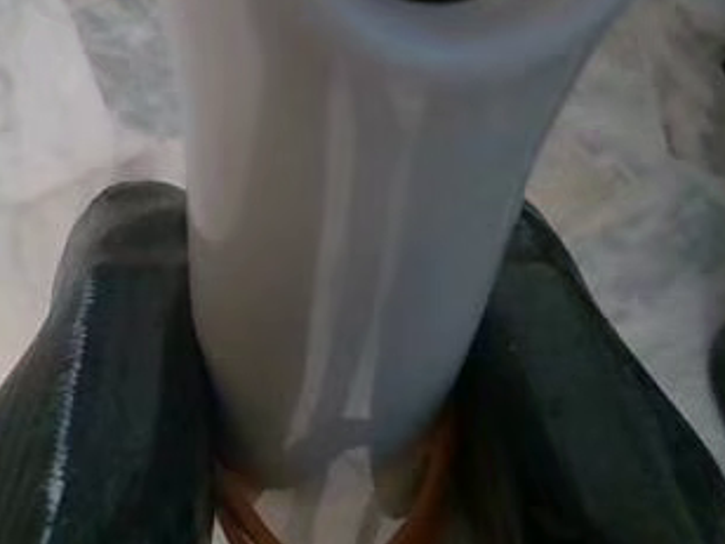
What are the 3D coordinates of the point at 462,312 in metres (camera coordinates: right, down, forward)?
(0.007, 0.003, 0.067)

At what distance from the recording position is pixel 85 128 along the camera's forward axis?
0.98 metres

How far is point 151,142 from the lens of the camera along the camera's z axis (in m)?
1.00

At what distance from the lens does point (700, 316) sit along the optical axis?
1150mm

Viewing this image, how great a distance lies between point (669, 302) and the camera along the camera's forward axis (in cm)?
114.3

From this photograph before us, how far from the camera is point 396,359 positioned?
66mm

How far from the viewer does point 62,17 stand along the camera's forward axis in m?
1.04

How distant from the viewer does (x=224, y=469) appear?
2.94 inches

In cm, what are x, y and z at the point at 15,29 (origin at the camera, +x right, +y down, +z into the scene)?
(-38.6, -27.0, 101.0)

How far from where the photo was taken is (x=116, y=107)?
3.308 feet

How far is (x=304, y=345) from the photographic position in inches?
2.49
